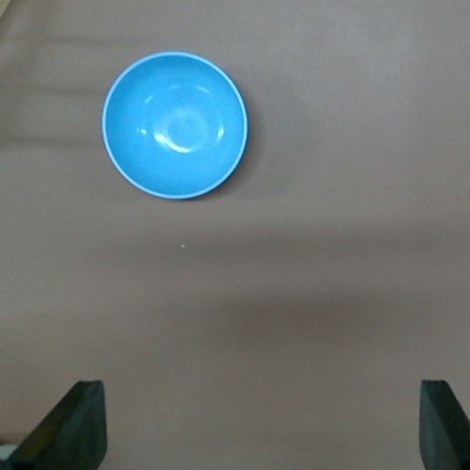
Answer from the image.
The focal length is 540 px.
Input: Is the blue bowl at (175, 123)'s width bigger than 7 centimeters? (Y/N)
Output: Y
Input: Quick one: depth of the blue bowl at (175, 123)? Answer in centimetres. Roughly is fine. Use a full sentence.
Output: The camera depth at the blue bowl at (175, 123) is 54 centimeters.
